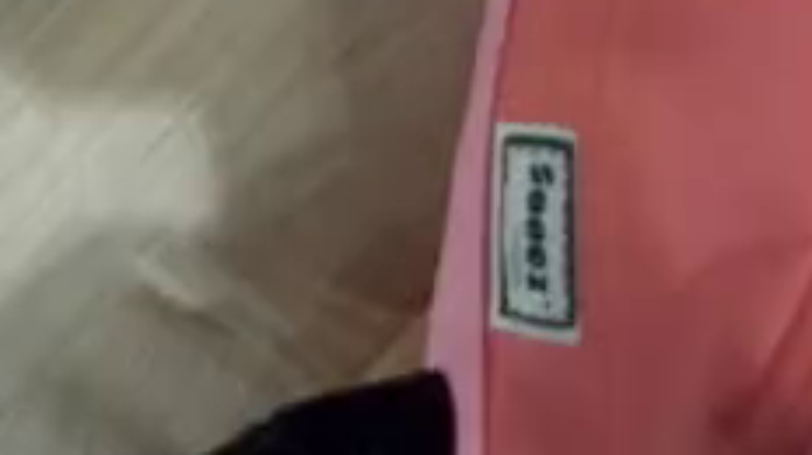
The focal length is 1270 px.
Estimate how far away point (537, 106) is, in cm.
21.7
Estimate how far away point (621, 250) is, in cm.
20.2
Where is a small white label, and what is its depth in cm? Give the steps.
Position in the image: (537, 148)
Endpoints: (532, 127), (536, 337)
Size in the image = √((536 - 532)² + (337 - 127)²) = 210 px
Real size ≈ 3.6 cm
Depth = focal length × real size / size in the image = 1270 × 3.6 / 210 = 21.8 cm
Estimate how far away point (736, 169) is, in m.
0.183
